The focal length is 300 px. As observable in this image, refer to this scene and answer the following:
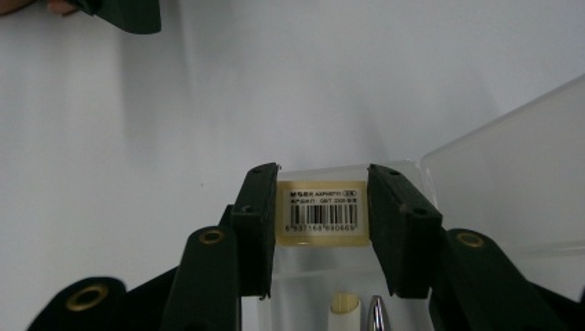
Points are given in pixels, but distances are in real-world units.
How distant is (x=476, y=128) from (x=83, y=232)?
0.206 metres

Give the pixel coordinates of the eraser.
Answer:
(320,213)

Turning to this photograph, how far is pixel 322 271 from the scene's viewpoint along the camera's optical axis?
13.5cm

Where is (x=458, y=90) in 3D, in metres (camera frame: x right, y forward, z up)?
(0.091, 0.163, 0.041)

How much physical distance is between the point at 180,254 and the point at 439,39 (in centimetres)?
18.6

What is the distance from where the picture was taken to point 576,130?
5.97 inches

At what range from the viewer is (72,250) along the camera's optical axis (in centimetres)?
14.5

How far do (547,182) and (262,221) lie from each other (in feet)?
0.486

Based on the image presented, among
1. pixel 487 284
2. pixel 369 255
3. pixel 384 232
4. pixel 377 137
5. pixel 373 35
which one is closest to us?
pixel 487 284

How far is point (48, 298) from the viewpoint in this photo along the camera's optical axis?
13.8 centimetres

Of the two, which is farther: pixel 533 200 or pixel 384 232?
pixel 533 200

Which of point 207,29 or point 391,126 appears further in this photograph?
point 207,29

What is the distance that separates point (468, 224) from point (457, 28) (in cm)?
11.8

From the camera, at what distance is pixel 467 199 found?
143 mm

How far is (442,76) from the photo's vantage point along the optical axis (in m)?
0.167

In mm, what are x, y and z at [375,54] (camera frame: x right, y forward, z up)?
(49, 175, 65)

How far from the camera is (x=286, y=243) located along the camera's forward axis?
9.2 centimetres

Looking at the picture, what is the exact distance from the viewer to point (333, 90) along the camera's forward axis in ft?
0.551
